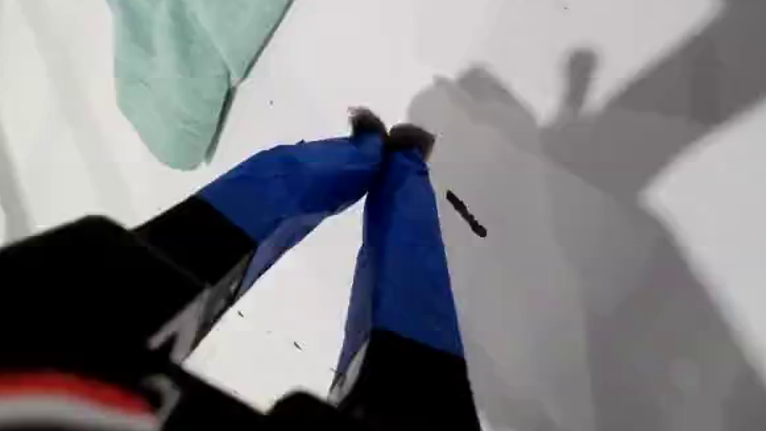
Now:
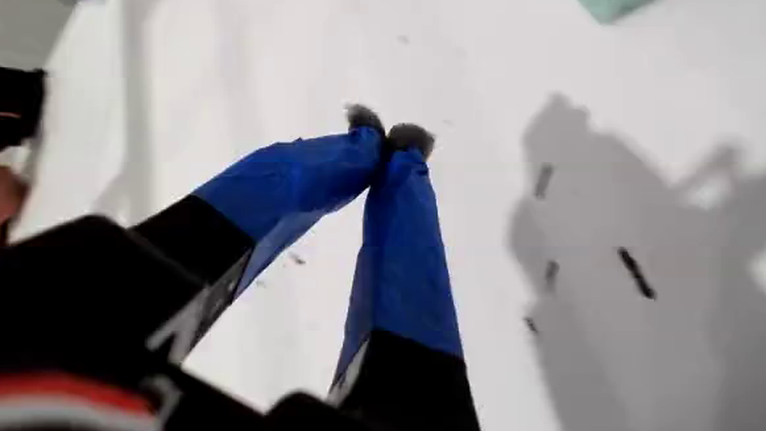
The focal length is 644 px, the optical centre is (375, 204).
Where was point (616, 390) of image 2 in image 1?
[474, 339]
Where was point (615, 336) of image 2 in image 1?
[461, 283]
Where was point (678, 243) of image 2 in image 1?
[495, 172]
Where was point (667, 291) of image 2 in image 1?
[496, 224]
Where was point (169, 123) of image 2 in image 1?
[23, 174]
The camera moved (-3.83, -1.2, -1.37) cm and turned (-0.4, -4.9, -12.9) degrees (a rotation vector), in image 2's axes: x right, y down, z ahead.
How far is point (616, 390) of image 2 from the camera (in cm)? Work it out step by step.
Match in image 1: (474, 339)
Lens distortion: small
With the camera's turn undone = (474, 339) rotated by (0.4, 4.9, 12.9) degrees = (498, 361)
Disparity in x = 498 - 616 = -118 px
Pixels from centre = 498 - 375 = 123 px
Depth = (focal length * move right - pixels from centre * move ahead) / disparity = (644 * (-3.83) - 123 * (-1.37)) / (-118) = (-2466.52 - (-168.51)) / (-118) = -2298.01 / (-118) = 19.5 cm
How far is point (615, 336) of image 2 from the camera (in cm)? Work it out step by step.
Match in image 1: (461, 283)
Lens distortion: small
With the camera's turn undone = (461, 283) rotated by (0.4, 4.9, 12.9) degrees = (498, 303)
Disparity in x = 498 - 615 = -117 px
Pixels from centre = 498 - 375 = 123 px
Depth = (focal length * move right - pixels from centre * move ahead) / disparity = (644 * (-3.83) - 123 * (-1.37)) / (-117) = (-2466.52 - (-168.51)) / (-117) = -2298.01 / (-117) = 19.6 cm
